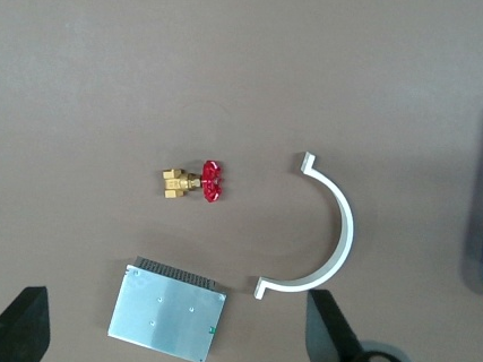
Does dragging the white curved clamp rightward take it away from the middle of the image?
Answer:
Yes.
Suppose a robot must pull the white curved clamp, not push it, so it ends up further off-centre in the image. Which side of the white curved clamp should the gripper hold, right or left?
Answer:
Right.
